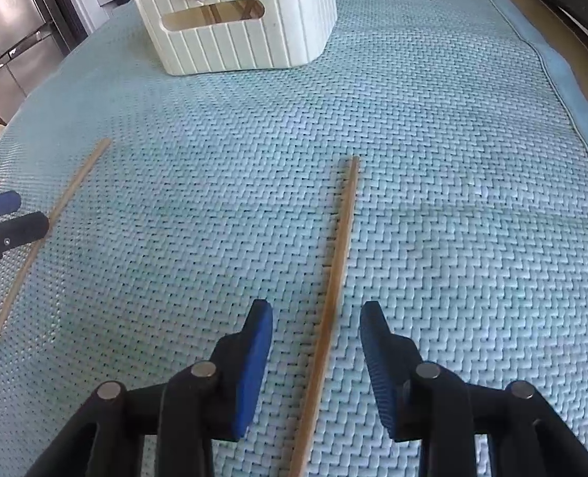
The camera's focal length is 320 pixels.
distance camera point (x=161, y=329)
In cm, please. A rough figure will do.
The camera is 15 cm from point (x=161, y=329).

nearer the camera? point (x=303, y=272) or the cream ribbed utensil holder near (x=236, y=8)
point (x=303, y=272)

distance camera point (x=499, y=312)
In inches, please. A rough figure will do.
5 in, roughly.

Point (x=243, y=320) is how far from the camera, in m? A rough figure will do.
Roughly 0.14 m from the viewpoint.

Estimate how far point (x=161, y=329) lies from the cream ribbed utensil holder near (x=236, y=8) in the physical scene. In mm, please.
Roughly 223 mm in a straight line.

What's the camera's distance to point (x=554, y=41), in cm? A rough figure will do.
Maybe 22 cm.

